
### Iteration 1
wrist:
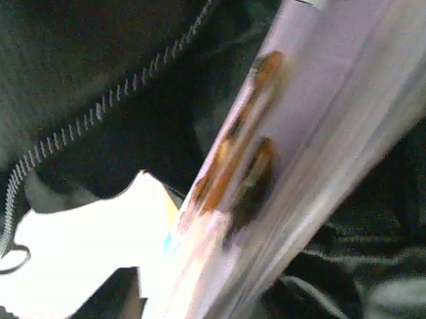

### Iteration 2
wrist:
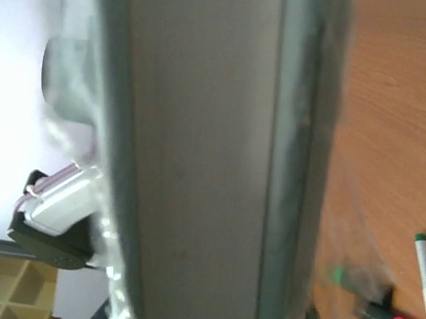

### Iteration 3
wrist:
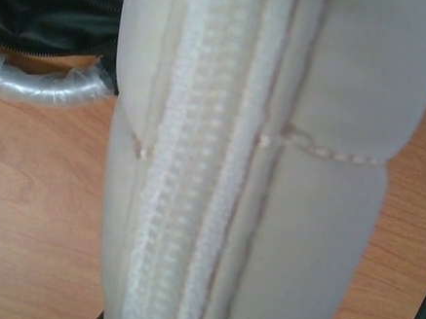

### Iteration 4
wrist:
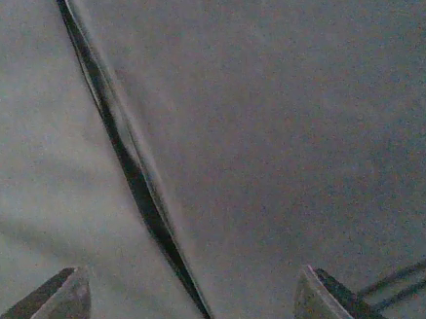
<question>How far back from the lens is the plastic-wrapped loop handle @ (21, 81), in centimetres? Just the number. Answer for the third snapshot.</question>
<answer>21.6</answer>
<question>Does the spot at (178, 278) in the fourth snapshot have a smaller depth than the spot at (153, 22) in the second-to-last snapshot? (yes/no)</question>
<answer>No</answer>
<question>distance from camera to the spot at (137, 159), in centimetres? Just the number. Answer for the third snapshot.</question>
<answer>6.1</answer>
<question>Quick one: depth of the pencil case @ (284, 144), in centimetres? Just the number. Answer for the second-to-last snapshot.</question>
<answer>5.7</answer>
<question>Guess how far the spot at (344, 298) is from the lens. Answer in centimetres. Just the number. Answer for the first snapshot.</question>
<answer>18.0</answer>
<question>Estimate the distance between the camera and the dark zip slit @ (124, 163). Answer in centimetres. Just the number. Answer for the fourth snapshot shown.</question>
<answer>17.4</answer>
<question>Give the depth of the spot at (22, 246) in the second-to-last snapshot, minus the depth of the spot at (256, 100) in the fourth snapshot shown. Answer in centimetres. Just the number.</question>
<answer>6.1</answer>
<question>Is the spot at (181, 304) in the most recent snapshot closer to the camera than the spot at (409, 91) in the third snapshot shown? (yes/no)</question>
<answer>No</answer>
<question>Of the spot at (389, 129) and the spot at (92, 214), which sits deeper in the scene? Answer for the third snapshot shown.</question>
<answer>spot at (92, 214)</answer>
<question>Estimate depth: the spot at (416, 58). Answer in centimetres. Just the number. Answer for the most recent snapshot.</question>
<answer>19.2</answer>
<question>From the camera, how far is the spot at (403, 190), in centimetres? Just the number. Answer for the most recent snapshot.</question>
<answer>19.5</answer>
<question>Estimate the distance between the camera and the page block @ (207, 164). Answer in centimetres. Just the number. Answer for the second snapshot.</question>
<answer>5.1</answer>
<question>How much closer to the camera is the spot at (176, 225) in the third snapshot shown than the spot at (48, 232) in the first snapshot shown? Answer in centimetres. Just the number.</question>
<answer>86.9</answer>
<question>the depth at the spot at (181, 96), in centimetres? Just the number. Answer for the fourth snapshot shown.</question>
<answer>17.5</answer>
